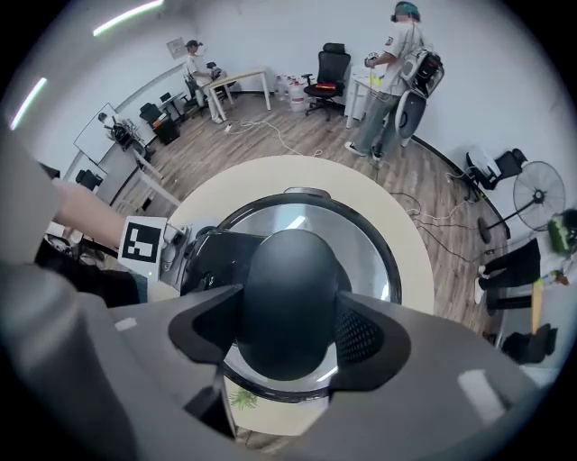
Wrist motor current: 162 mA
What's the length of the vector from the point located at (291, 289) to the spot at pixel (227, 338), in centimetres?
7.4cm

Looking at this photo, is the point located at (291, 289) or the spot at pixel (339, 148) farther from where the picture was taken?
the spot at pixel (339, 148)

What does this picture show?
A fisheye view from a gripper over a round table holding a large dark-rimmed round object, in a white-walled room with a wood-look floor, where people stand near desks, chairs and a fan.

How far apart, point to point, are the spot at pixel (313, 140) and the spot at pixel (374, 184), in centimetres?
158.7cm

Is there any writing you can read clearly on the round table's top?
No, none that's readable.

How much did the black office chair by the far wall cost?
Can't tell from a photo.

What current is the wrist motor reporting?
The wrist motor is reporting 162 mA.

